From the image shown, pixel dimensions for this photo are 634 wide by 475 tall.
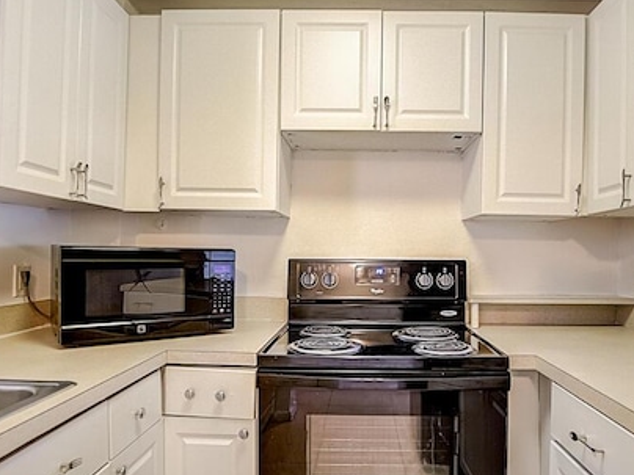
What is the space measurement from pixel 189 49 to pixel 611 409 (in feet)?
5.91

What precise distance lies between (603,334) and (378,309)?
891 millimetres

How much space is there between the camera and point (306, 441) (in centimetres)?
138

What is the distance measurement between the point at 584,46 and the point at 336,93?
37.5 inches

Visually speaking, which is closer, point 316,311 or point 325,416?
point 325,416

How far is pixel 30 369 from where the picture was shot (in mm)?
1208

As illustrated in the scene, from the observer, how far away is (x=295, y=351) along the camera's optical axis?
1.44m

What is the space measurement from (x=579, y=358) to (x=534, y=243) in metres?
0.78

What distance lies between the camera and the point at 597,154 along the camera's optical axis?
1.57 metres

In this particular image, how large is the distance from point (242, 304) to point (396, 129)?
1004mm

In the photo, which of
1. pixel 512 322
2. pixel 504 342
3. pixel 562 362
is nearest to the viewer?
pixel 562 362

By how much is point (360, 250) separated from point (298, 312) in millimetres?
392

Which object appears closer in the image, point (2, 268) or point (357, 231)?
point (2, 268)

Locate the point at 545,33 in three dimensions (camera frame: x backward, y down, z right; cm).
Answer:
(-169, -77, 87)

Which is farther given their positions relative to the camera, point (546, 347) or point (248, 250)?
point (248, 250)

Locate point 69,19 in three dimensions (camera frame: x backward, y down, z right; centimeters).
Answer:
(-152, -67, -76)

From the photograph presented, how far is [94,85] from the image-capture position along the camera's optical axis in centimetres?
166

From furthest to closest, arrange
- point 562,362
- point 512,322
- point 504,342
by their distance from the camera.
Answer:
point 512,322 > point 504,342 > point 562,362

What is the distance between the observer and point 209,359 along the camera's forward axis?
1435 millimetres

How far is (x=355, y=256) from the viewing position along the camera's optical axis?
6.62 feet

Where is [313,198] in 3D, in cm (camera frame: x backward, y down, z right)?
(-206, -17, -1)

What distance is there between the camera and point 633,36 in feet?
4.58

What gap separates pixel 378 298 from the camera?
1883mm
